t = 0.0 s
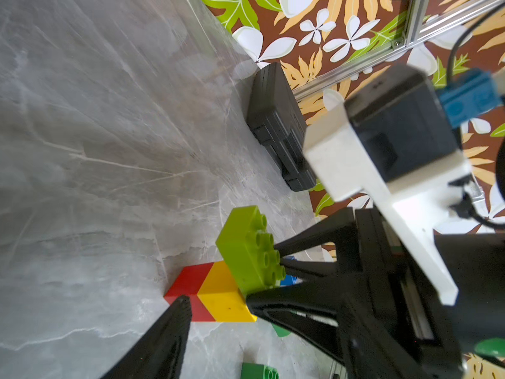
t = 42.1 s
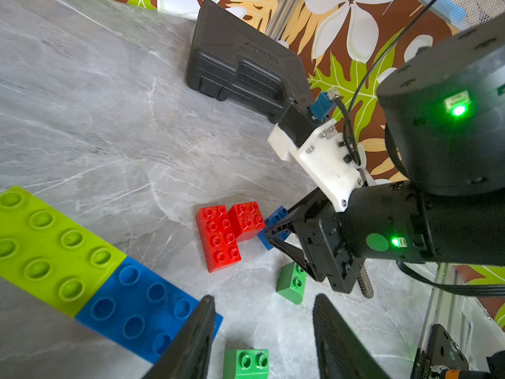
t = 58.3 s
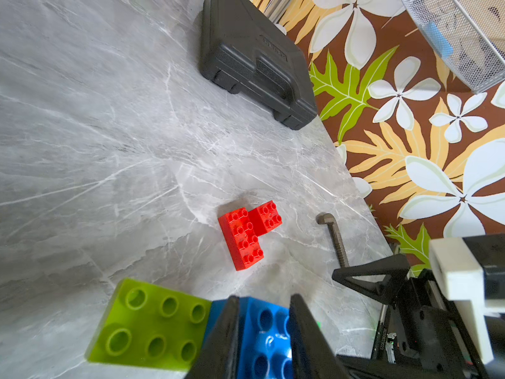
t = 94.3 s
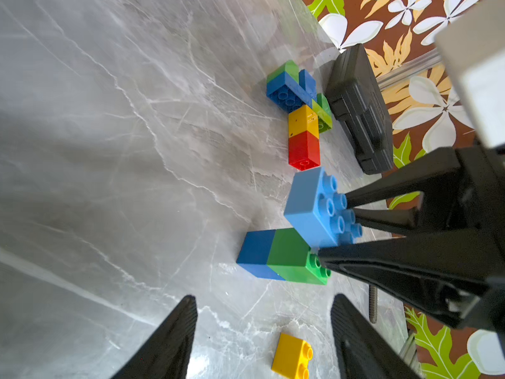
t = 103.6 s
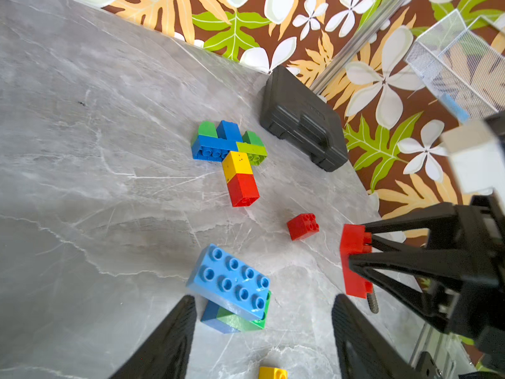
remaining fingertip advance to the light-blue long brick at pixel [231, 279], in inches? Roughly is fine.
2
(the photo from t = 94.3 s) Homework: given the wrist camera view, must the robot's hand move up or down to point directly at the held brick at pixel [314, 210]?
up
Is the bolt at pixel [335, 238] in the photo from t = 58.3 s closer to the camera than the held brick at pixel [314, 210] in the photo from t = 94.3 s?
No.
